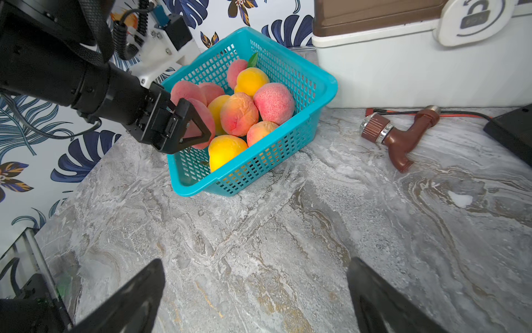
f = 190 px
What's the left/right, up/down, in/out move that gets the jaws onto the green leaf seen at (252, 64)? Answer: left: 1.6 cm; up: 8.6 cm; forward: 40.0 cm
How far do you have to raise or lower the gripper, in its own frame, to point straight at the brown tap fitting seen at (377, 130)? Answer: up: 0.7 cm
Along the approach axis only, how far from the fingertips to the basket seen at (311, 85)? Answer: about 24.7 cm
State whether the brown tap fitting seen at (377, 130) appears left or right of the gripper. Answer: right
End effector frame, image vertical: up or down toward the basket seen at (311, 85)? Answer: up
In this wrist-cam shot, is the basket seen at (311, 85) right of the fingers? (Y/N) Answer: Y
